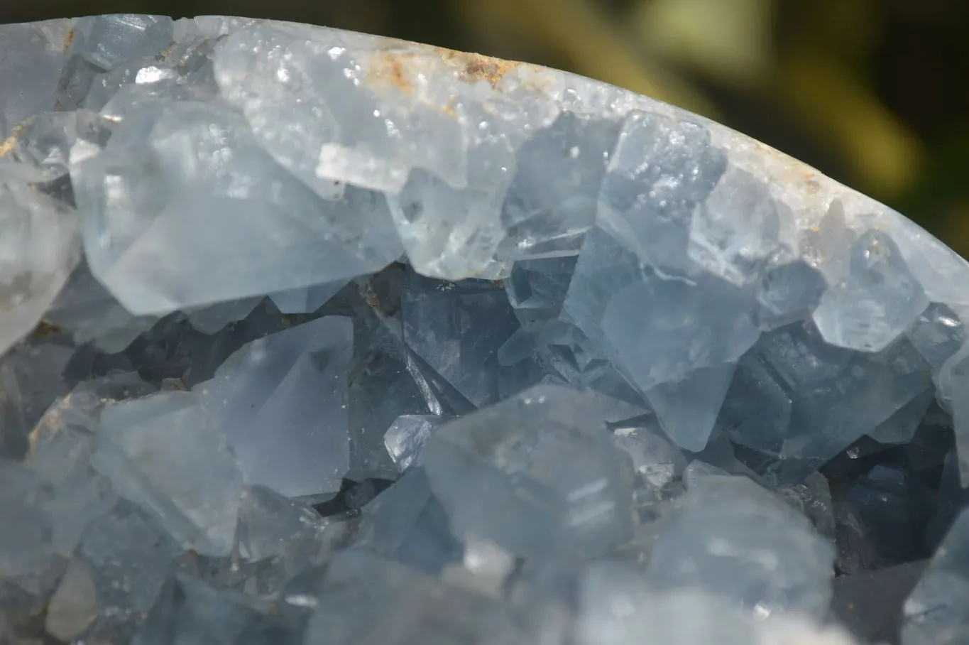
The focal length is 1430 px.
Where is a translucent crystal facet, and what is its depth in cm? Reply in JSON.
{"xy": [533, 474], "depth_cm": 10.3}
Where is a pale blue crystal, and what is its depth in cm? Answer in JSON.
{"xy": [211, 212], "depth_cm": 10.7}
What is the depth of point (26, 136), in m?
0.113
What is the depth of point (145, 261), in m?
0.106
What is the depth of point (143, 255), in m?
0.106
